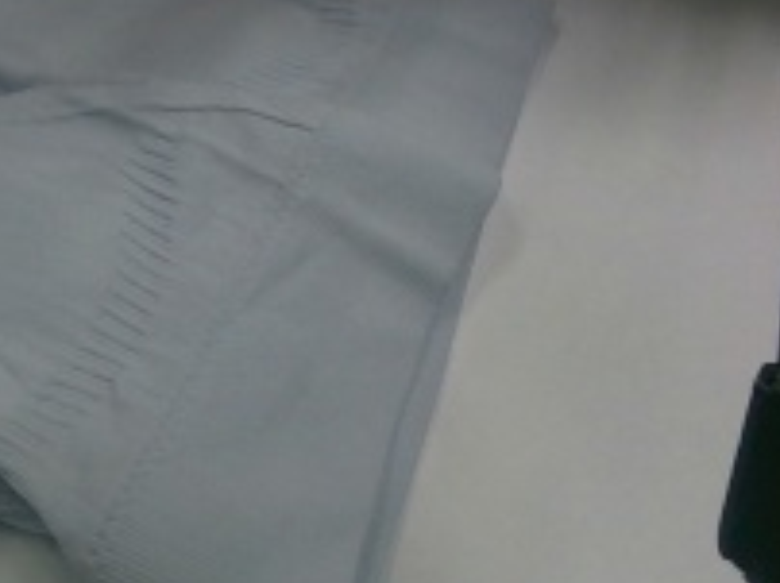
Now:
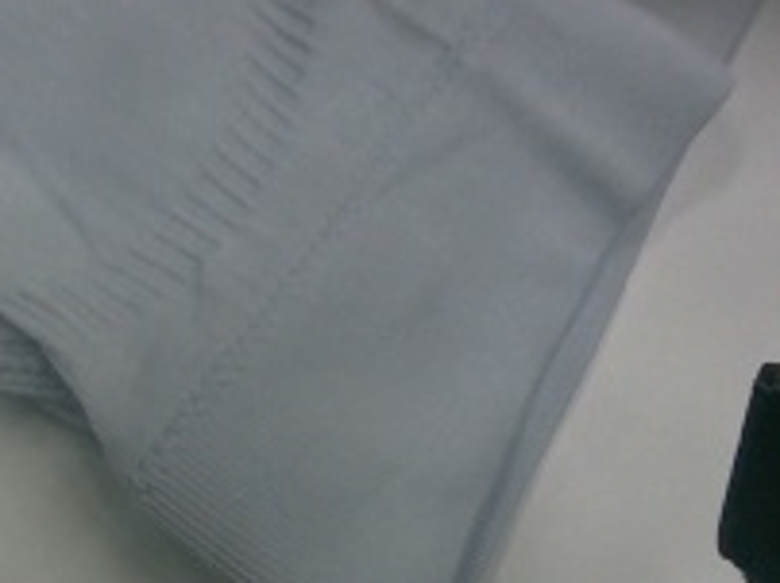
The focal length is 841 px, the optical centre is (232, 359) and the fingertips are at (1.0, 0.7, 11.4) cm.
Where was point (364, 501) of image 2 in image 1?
[271, 547]
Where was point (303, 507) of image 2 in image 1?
[223, 560]
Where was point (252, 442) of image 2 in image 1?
[177, 516]
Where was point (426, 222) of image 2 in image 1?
[286, 322]
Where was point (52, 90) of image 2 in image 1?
out of view
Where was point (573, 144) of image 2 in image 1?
[390, 246]
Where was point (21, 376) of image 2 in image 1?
out of view
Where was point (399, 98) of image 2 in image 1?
[250, 229]
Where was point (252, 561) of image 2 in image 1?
out of view
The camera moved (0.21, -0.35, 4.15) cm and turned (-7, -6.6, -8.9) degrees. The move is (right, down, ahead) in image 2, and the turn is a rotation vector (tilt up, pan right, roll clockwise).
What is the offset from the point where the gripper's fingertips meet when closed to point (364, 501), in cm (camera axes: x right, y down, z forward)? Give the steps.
Same point in image 1: (271, 547)
Lens distortion: small
Corrected for the turn = (271, 547) rotated by (7, 6.6, 8.9) degrees = (345, 454)
Disparity in y = 454 - 501 = -47 px
Pixels from centre = 454 - 359 = 95 px
Depth = (focal length × move down - pixels from centre × move ahead) / disparity = (841 × (-0.35) - 95 × 4.15) / (-47) = (-294.35 - 394.25) / (-47) = -688.6 / (-47) = 14.7 cm
Right of the camera = (x - centre x) × depth / focal length = (364 - 232) × 14.7 / 841 = 2.3 cm
Down from the camera = (y - centre y) × depth / focal length = (501 - 359) × 14.7 / 841 = 2.5 cm
From the fingertips = (right, down, depth) - fingertips = (2.3, 2.5, 14.7) - (1.0, 0.7, 11.4) = (1.3, 1.8, 3.3) cm
Would the fingertips close on that exact spot? no
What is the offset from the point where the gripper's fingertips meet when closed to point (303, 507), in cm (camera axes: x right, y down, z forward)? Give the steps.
Same point in image 1: (223, 560)
Lens distortion: small
Corrected for the turn = (223, 560) rotated by (7, 6.6, 8.9) degrees = (296, 458)
Disparity in y = 458 - 507 = -49 px
Pixels from centre = 458 - 359 = 99 px
Depth = (focal length × move down - pixels from centre × move ahead) / disparity = (841 × (-0.35) - 99 × 4.15) / (-49) = (-294.35 - 410.85) / (-49) = -705.2 / (-49) = 14.4 cm
Right of the camera = (x - centre x) × depth / focal length = (303 - 232) × 14.4 / 841 = 1.2 cm
Down from the camera = (y - centre y) × depth / focal length = (507 - 359) × 14.4 / 841 = 2.5 cm
From the fingertips = (right, down, depth) - fingertips = (1.2, 2.5, 14.4) - (1.0, 0.7, 11.4) = (0.2, 1.8, 3.0) cm
Would the fingertips close on that exact spot? no
